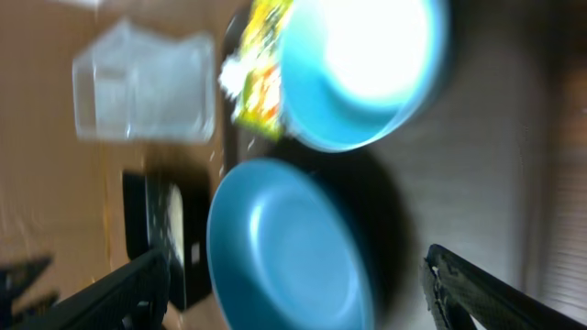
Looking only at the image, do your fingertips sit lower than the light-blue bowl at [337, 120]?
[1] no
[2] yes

[2]

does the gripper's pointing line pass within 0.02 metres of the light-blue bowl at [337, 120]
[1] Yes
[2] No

[2]

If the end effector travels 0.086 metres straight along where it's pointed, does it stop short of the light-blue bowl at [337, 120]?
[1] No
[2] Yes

[2]

